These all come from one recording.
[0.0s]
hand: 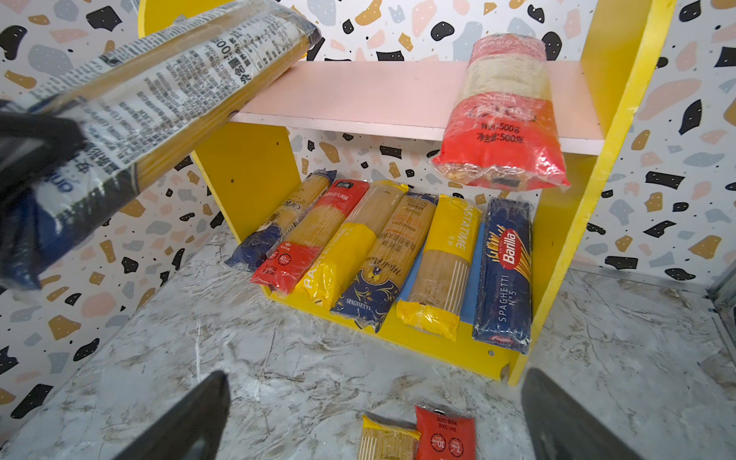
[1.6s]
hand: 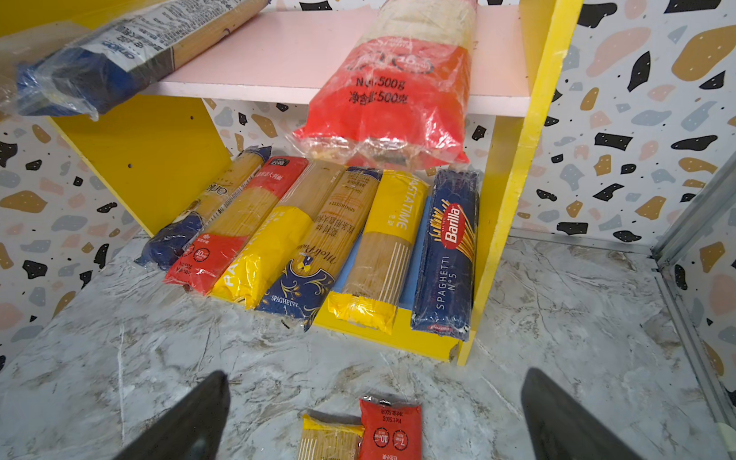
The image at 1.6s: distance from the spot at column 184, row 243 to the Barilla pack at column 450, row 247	0.392 metres
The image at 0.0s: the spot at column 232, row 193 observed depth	0.518 metres
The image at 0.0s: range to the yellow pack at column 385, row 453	0.424 metres
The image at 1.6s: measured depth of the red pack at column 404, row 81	0.132 metres
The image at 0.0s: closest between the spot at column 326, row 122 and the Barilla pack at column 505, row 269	The spot at column 326, row 122
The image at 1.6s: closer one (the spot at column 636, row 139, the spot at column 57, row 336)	The spot at column 636, row 139
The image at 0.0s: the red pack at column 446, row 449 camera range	0.417 metres
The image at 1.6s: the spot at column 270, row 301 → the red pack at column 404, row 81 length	0.325 metres
